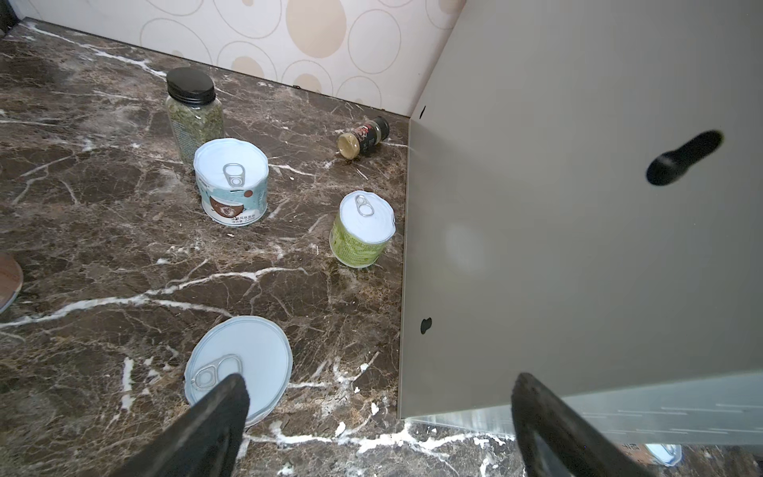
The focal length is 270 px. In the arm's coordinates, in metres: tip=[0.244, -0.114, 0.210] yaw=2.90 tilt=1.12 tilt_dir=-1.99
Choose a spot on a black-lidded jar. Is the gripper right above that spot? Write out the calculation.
Black-lidded jar: at (194, 111)
Going straight down, the gripper lands at: (299, 426)
Gap right in the image ≈ -0.163 m
Gap up in the image ≈ 0.260 m
Image right, in the arm's axes = (cos(yaw), sin(yaw)) = (cos(2.90), sin(2.90)) = (-0.971, 0.239)
Image up, in the arm's axes = (-sin(yaw), cos(yaw)) = (-0.239, -0.971)
Move = gap right × image right + gap up × image up = -0.163 × (-0.971, 0.239) + 0.260 × (-0.239, -0.971) = (0.096, -0.291) m
Target = tip + move = (0.244, -0.114) + (0.096, -0.291) = (0.340, -0.405) m
Length of the move = √(0.096² + (-0.291)²) = 0.306 m
Lined up (within 0.02 m)? 0.306 ≥ 0.02, so no
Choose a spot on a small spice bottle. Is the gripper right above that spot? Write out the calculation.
Small spice bottle: at (363, 138)
Going straight down, the gripper lands at: (299, 426)
Gap right in the image ≈ 0.040 m
Gap up in the image ≈ 0.380 m
Image right, in the arm's axes = (cos(yaw), sin(yaw)) = (cos(2.90), sin(2.90)) = (-0.971, 0.239)
Image up, in the arm's axes = (-sin(yaw), cos(yaw)) = (-0.239, -0.971)
Move = gap right × image right + gap up × image up = 0.040 × (-0.971, 0.239) + 0.380 × (-0.239, -0.971) = (-0.130, -0.359) m
Target = tip + move = (0.244, -0.114) + (-0.130, -0.359) = (0.114, -0.473) m
Length of the move = √((-0.130)² + (-0.359)²) = 0.382 m
Lined up (within 0.02 m)? 0.382 ≥ 0.02, so no
